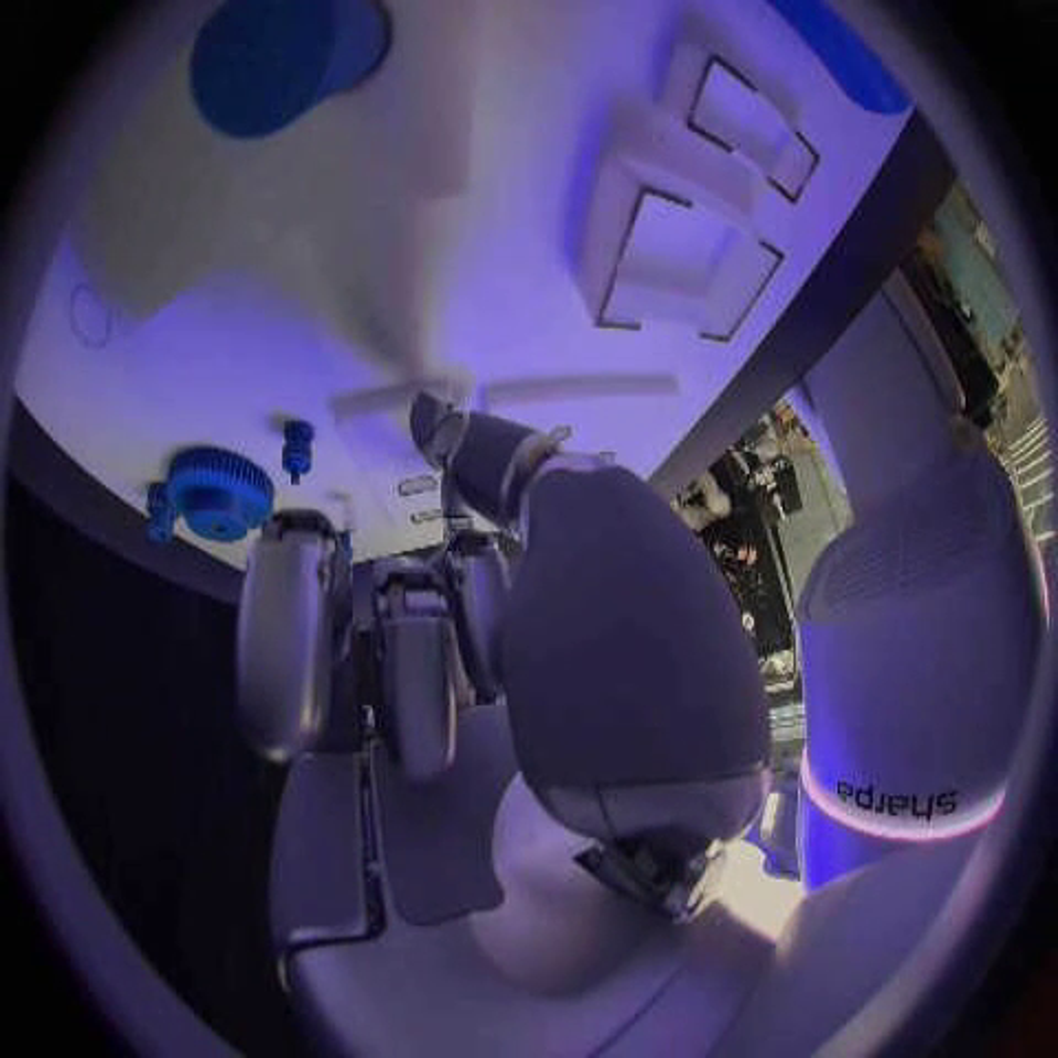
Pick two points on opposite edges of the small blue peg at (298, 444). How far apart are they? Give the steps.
Physical size ≈ 2.2 cm
Edge pixels: (298, 419), (298, 481)
Size in pixels = 481 - 419 = 62 px
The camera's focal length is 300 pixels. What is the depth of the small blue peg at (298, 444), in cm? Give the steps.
Distance from the camera = focal length * physical size / size in pixels = 300 * 2.2 / 62 = 10.6 cm
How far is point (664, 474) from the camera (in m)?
0.285
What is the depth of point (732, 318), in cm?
9.5
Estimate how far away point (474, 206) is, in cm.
6.6
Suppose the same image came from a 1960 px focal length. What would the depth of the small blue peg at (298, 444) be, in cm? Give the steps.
Distance from the camera = focal length * physical size / size in pixels = 1960 * 2.2 / 62 = 69.5 cm
